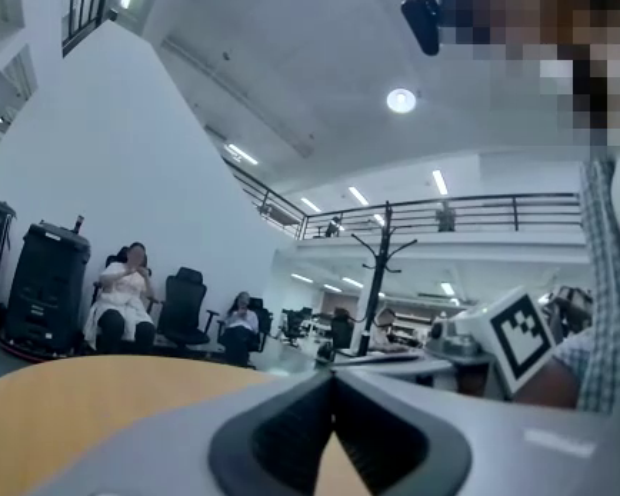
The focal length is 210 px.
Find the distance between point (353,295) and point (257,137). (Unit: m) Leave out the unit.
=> 4.95
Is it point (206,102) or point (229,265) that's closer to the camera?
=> point (229,265)
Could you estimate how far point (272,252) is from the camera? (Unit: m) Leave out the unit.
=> 3.10
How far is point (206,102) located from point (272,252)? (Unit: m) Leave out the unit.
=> 4.59
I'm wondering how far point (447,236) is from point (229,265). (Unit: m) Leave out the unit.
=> 2.99
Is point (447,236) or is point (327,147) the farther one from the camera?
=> point (327,147)
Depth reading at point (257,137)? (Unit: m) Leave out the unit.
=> 5.47
